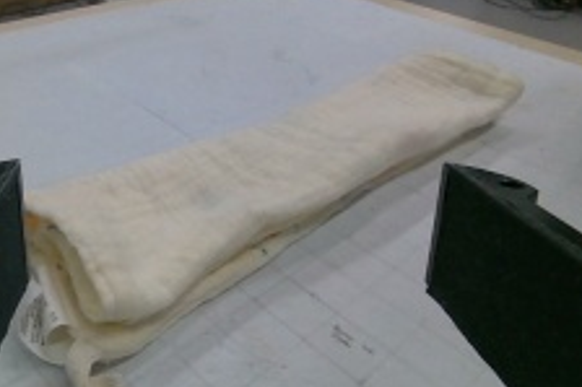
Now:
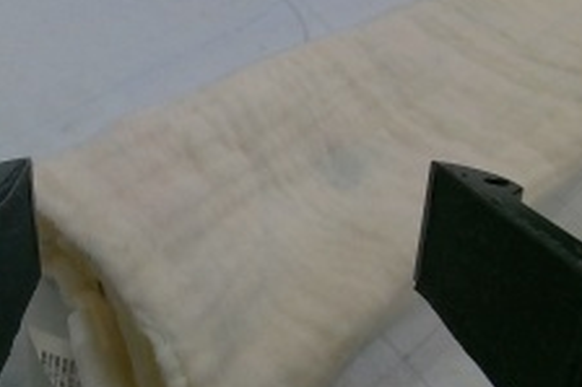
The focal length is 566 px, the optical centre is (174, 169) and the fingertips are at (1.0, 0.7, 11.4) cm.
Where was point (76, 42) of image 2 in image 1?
[51, 163]
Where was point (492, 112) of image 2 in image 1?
[299, 163]
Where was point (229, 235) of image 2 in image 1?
[134, 227]
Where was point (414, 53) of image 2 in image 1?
[255, 142]
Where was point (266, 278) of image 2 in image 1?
[155, 247]
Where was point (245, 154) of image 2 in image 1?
[145, 194]
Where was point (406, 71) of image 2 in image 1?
[248, 151]
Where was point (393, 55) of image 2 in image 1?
[241, 144]
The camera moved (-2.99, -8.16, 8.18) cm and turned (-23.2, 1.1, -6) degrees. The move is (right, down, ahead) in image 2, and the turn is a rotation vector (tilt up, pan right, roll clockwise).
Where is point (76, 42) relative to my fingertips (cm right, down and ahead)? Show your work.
In image 1: (51, 163)
Lens distortion: small
Corrected for the turn = (51, 163) rotated by (23.2, -1.1, 6) degrees = (41, -97)
Parallax in y = -97 - 42 = -139 px
Pixels from centre = -97 - 169 = -266 px
Depth = (focal length * move down - pixels from centre * move ahead) / parallax = (566 * (-8.16) - (-266) * 8.18) / (-139) = (-4618.56 - (-2175.88)) / (-139) = -2442.68 / (-139) = 17.6 cm
Right of the camera = (x - centre x) * depth / focal length = (76 - 174) * 17.6 / 566 = -3.0 cm
Down from the camera = (y - centre y) * depth / focal length = (42 - 169) * 17.6 / 566 = -3.9 cm
From the fingertips = (right, down, depth) - fingertips = (-3.0, -3.9, 17.6) - (1.0, 0.7, 11.4) = (-4.0, -4.6, 6.2) cm
Would closing now pinch that exact spot? no
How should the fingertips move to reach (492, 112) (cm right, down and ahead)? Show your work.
In image 1: (299, 163)
Lens distortion: small
Corrected for the turn = (299, 163) rotated by (23.2, -1.1, 6) degrees = (311, -65)
Parallax in x = 311 - 492 = -181 px
Pixels from centre = 311 - 174 = 137 px
Depth = (focal length * move right - pixels from centre * move ahead) / parallax = (566 * (-2.99) - 137 * 8.18) / (-181) = (-1692.34 - 1120.66) / (-181) = -2813 / (-181) = 15.5 cm
Right of the camera = (x - centre x) * depth / focal length = (492 - 174) * 15.5 / 566 = 8.7 cm
Down from the camera = (y - centre y) * depth / focal length = (112 - 169) * 15.5 / 566 = -1.6 cm
From the fingertips = (right, down, depth) - fingertips = (8.7, -1.6, 15.5) - (1.0, 0.7, 11.4) = (7.7, -2.3, 4.1) cm
Would closing now pinch that exact spot? no
